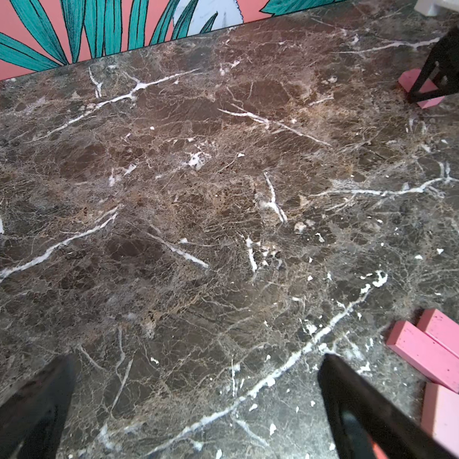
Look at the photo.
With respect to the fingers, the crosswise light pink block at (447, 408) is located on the right.
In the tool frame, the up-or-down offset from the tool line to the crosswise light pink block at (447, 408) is 6 inches down.
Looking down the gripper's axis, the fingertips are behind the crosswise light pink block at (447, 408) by 3 inches.
